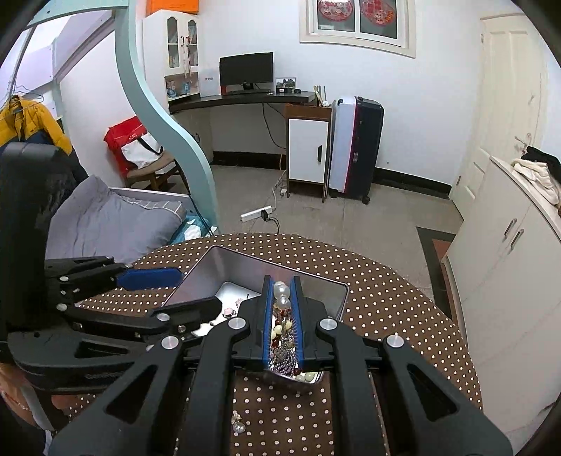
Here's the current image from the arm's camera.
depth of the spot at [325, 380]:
0.17 metres
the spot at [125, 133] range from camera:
1.22 metres
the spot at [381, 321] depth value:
0.21 metres
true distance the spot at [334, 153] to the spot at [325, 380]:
1.47 metres
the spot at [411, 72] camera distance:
1.23 metres
